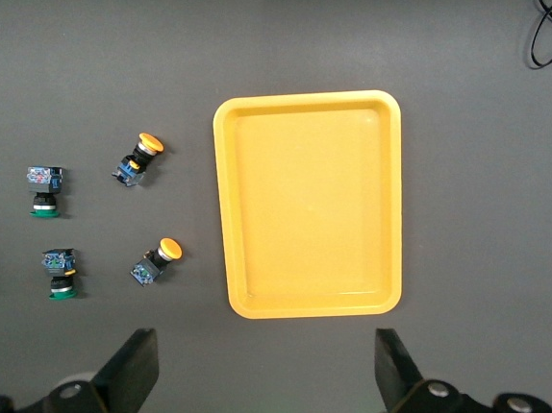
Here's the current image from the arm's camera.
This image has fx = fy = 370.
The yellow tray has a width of 263 mm.
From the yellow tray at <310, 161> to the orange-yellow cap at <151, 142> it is 234 mm.
